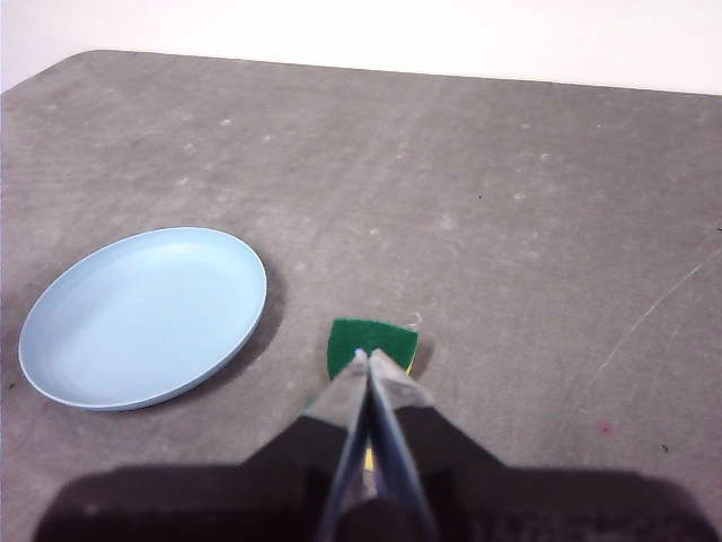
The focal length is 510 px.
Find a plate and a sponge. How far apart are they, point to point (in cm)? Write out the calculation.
Plate: at (149, 315), depth ≈ 44.7 cm
Sponge: at (352, 333), depth ≈ 37.7 cm
Offset in the image plane ≈ 18.0 cm
Depth offset = 44.7 − 37.7 = 7.0 cm
Total distance = √(offset in the image plane² + depth offset²) = √(18.0² + 7.0²) = 19.3 cm
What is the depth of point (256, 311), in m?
0.43
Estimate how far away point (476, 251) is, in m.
0.48
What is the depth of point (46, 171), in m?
0.65
